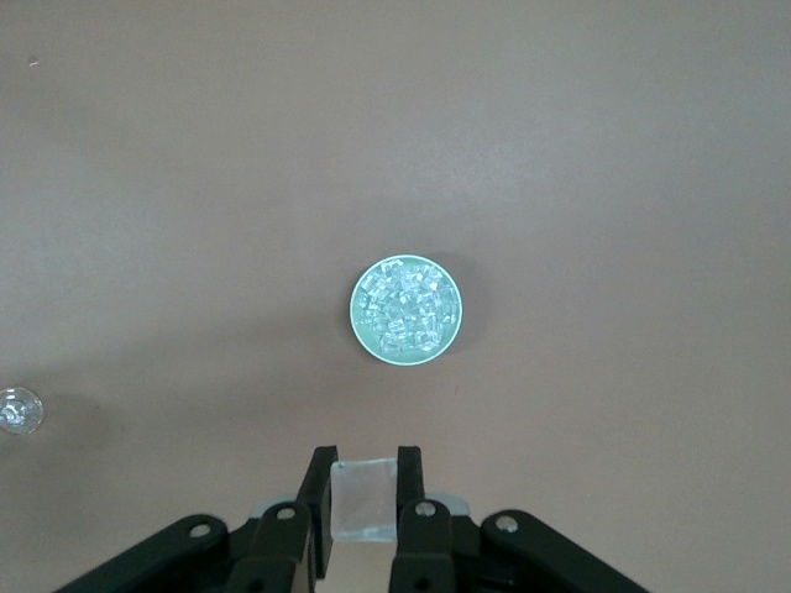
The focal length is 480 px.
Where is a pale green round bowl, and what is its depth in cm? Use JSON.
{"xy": [368, 339], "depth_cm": 58.9}
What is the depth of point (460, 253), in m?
0.613
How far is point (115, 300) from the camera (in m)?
0.631
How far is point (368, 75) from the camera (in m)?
0.584
